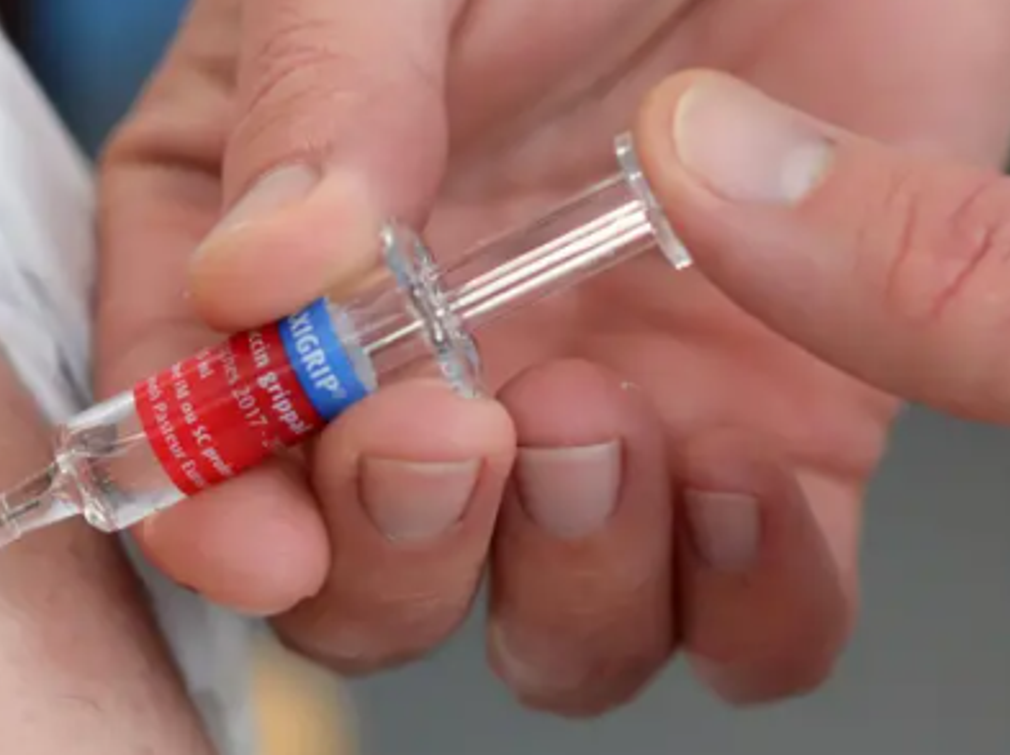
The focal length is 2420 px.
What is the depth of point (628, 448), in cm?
25.5
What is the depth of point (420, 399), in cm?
23.6
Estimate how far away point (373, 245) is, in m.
0.227
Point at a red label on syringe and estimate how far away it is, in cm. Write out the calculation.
Location: (248, 399)
Edge pixels: (150, 445), (345, 350)
Apparent size = sqrt((345 - 150)**2 + (445 - 350)**2) = 217 px
Actual size ~ 2.0 cm
Depth = focal length * actual size / apparent size = 2420 * 2.0 / 217 = 22.3 cm
